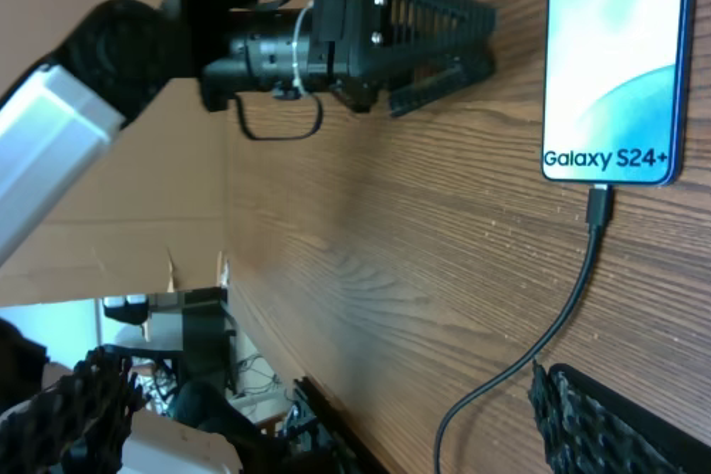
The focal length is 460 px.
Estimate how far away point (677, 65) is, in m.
0.214
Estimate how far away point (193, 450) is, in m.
0.388
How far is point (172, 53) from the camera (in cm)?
28.4
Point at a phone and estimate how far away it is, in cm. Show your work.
Pixel: (619, 3)
Endpoints: (545, 69), (687, 75)
Span in the image = √((687 - 545)² + (75 - 69)²) = 142 px
Physical span ≈ 7.5 cm
Distance from the camera = focal length · physical span / span in the image = 460 · 7.5 / 142 = 24.3 cm
